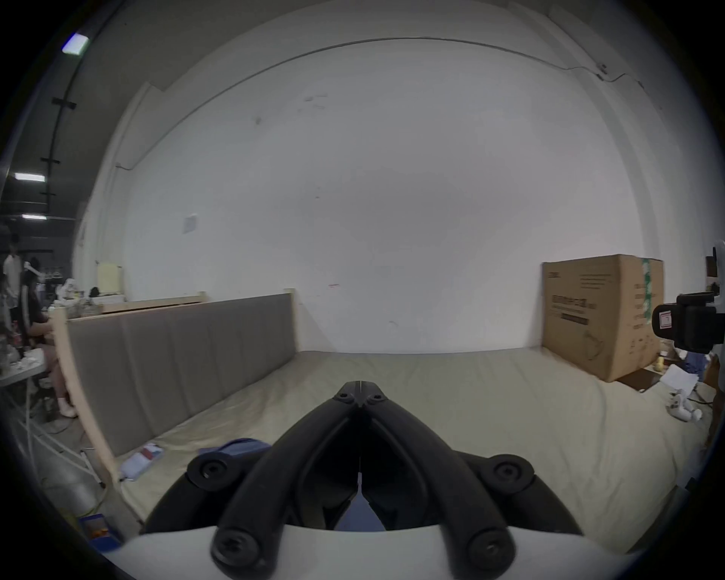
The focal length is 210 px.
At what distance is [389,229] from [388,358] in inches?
27.38

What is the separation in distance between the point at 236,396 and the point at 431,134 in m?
1.687

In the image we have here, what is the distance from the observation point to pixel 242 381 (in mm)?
739

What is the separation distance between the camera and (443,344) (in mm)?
1124

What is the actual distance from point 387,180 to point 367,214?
0.239 m

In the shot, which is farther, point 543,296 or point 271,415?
point 543,296

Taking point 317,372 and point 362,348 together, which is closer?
point 317,372

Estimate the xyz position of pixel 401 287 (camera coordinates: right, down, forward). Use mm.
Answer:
(209, -17, 1159)

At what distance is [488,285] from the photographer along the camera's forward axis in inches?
41.79

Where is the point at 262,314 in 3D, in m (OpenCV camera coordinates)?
(-0.472, 0.111, 0.934)

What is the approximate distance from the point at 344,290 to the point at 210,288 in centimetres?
111.2

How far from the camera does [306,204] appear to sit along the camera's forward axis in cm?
124.1

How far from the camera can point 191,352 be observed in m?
0.527

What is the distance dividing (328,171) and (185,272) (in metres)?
1.503

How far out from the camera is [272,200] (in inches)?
50.55

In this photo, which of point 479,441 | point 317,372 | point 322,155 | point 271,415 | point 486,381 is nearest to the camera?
point 479,441

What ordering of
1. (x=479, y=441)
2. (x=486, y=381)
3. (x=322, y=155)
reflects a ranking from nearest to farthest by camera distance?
(x=479, y=441) → (x=486, y=381) → (x=322, y=155)

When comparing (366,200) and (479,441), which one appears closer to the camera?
(479,441)

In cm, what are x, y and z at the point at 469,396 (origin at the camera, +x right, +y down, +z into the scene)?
(36.3, 36.0, 62.0)

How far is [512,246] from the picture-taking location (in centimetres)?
101.7

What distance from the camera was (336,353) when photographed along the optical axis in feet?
3.978

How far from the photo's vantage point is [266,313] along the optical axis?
97.0 centimetres

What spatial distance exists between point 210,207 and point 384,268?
1.497 meters
